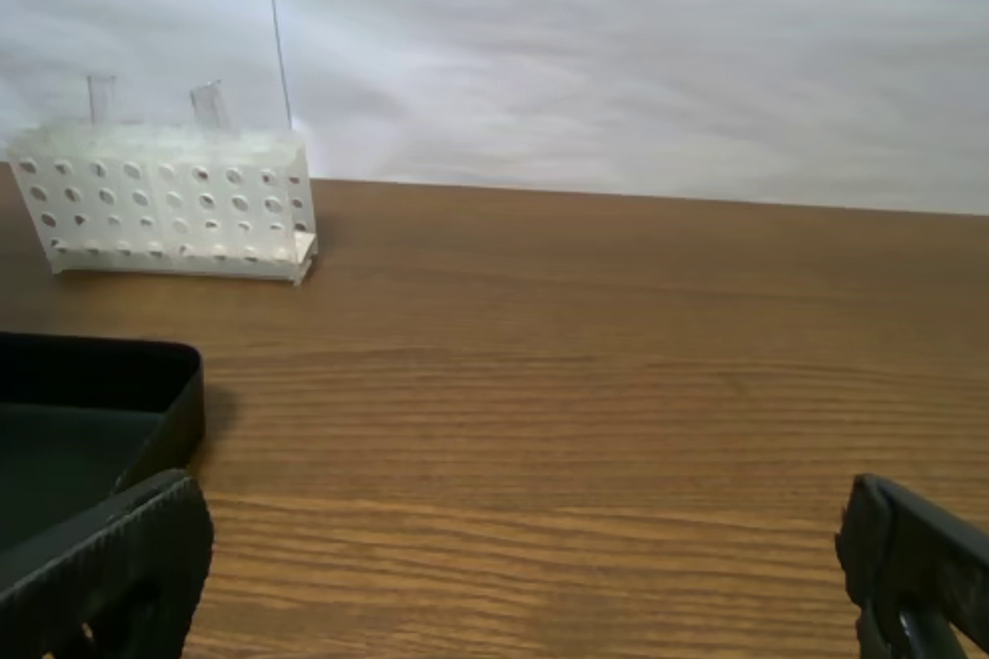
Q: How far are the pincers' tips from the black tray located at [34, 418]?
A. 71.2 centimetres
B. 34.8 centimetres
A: B.
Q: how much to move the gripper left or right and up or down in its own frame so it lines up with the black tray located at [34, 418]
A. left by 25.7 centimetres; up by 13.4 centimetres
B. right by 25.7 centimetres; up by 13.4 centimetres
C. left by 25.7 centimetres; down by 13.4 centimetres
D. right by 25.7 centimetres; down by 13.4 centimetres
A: C.
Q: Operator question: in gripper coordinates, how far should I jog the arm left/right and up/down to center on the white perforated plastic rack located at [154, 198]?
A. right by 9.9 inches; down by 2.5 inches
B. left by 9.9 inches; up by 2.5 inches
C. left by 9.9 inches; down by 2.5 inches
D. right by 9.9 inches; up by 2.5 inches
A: C.
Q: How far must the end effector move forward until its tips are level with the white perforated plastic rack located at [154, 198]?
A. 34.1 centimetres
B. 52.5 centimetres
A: A.
